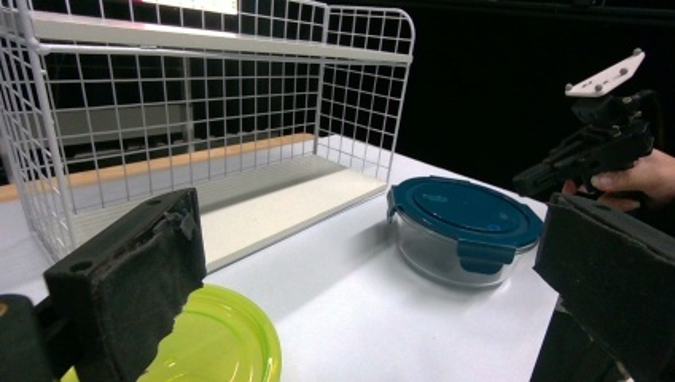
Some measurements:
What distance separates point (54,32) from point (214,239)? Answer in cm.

21.0

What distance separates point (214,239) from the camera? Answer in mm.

342

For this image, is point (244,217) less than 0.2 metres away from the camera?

No.

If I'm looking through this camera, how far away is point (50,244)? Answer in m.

0.302

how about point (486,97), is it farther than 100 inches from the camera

No.

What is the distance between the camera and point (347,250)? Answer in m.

0.378

